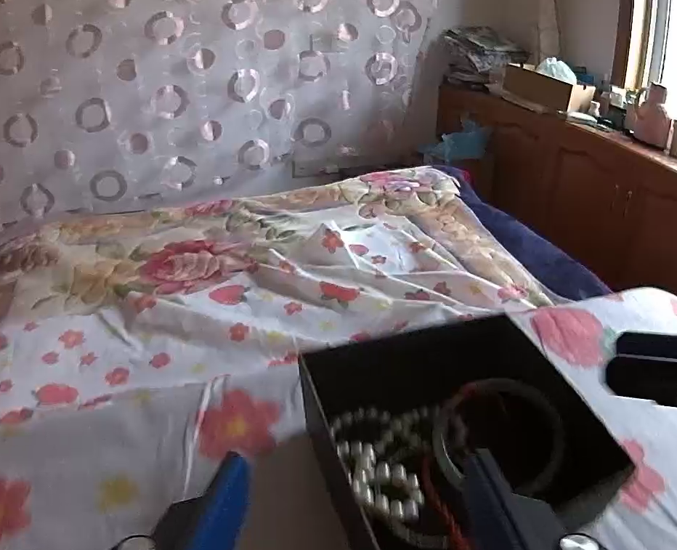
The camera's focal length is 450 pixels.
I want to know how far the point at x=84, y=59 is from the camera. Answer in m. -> About 1.422 m.
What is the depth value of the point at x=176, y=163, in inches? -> Approximately 71.1 in.
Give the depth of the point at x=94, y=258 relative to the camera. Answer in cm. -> Close to 95.5 cm.
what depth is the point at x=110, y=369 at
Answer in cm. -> Somewhere near 66.8 cm.
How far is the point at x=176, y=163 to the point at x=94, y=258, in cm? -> roughly 96.5 cm
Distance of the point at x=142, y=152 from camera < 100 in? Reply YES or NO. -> YES
